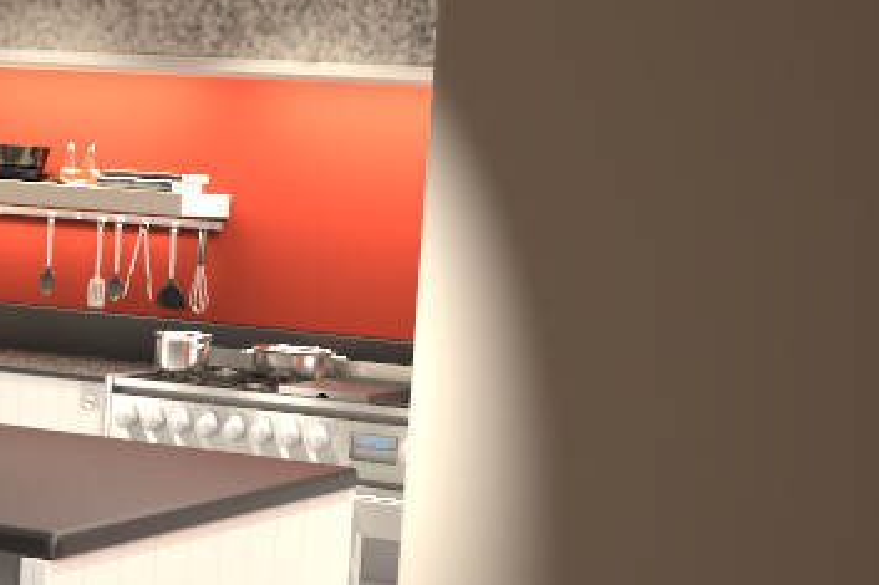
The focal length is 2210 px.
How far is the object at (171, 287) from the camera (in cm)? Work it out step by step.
Endpoints: (172, 226), (171, 309)
True size ≈ 31.5 cm
Size in the image = √((172 - 171)² + (309 - 226)²) = 83 px
Depth = focal length × true size / size in the image = 2210 × 31.5 / 83 = 838.7 cm
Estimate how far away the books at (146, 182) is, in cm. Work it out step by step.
Endpoints: (98, 180), (205, 183)
True size ≈ 39.4 cm
Size in the image = √((205 - 98)² + (183 - 180)²) = 107 px
Depth = focal length × true size / size in the image = 2210 × 39.4 / 107 = 813.8 cm
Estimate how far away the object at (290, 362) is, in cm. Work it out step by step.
Endpoints: (251, 361), (343, 361)
True size ≈ 32.4 cm
Size in the image = 343 - 251 = 92 px
Depth = focal length × true size / size in the image = 2210 × 32.4 / 92 = 778.3 cm
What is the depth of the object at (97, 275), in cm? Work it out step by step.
Endpoints: (100, 215), (100, 310)
True size ≈ 36.6 cm
Size in the image = 310 - 215 = 95 px
Depth = focal length × true size / size in the image = 2210 × 36.6 / 95 = 851.4 cm
